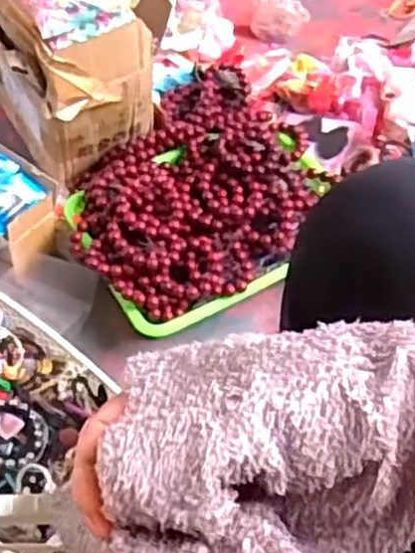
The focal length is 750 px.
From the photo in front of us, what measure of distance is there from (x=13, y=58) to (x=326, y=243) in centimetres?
54.3

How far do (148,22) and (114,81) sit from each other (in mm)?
84

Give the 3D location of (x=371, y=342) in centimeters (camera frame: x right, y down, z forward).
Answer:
(5.8, 2.3, 28.2)

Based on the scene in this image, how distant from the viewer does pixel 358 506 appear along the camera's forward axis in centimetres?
27.4

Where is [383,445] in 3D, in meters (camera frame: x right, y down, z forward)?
(0.056, 0.055, 0.261)

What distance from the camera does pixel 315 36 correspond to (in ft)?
4.219

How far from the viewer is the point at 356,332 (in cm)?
28.8

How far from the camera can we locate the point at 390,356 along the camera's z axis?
0.898 ft

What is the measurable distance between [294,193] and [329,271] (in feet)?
1.563

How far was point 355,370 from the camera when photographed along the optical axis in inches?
10.62

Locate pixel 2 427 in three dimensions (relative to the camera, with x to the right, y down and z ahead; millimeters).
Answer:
(-211, 155, 755)

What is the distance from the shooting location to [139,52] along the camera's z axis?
0.919m

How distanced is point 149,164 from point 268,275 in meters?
0.209

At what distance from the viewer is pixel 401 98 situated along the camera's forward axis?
105.7cm

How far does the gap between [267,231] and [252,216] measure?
0.99 inches

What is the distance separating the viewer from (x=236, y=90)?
43.90 inches

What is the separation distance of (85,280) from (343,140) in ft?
1.392

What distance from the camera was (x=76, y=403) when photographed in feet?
2.545
